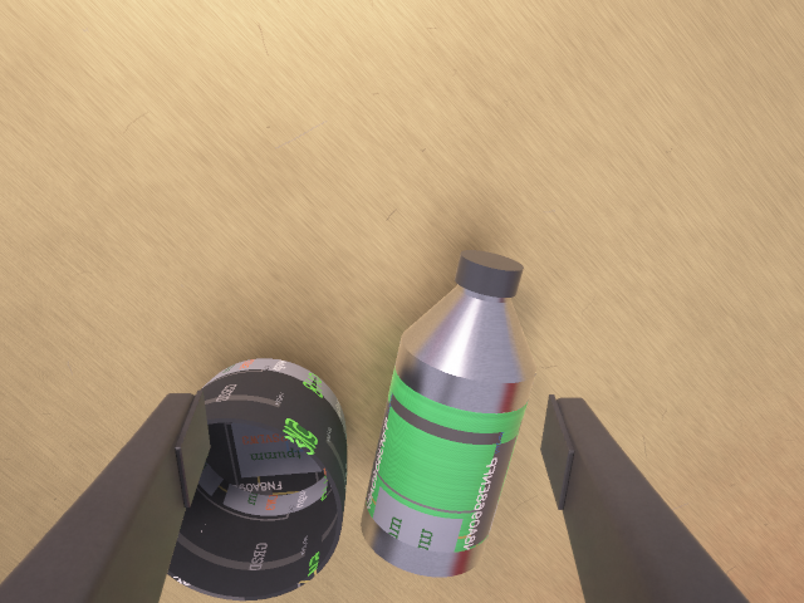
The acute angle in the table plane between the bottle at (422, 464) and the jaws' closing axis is 80°.
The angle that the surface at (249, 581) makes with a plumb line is 1°.
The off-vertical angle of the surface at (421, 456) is 64°.
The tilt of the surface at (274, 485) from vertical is 90°.
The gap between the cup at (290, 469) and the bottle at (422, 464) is 1.2 cm.
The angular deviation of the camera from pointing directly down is 18°.
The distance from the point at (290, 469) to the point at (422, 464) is 10.4 cm.
